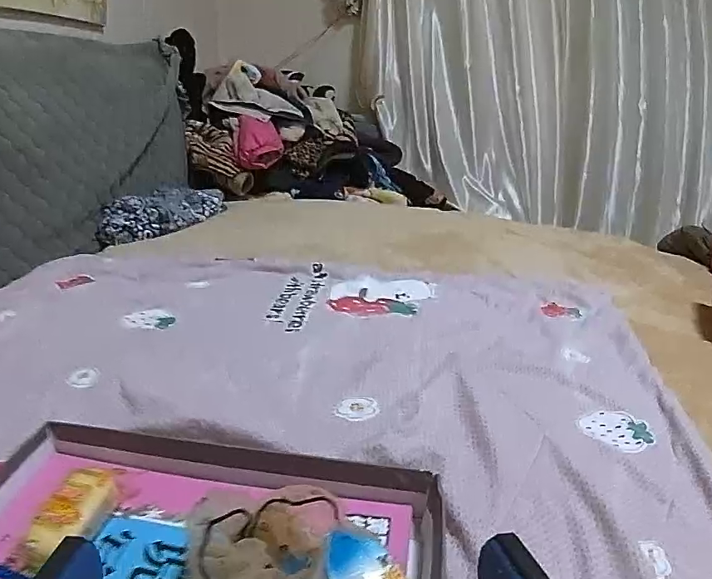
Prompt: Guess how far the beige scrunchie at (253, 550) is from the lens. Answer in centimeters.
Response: Estimated at 22.3 cm.

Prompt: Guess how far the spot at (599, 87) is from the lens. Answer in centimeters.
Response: Estimated at 221.3 cm.

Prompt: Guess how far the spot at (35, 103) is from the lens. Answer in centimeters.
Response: Estimated at 93.8 cm.

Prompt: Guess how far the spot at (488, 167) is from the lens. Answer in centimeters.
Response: Estimated at 232.8 cm.

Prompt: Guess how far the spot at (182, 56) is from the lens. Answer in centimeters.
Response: Estimated at 175.3 cm.

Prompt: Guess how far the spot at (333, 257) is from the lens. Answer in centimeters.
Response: Estimated at 92.6 cm.

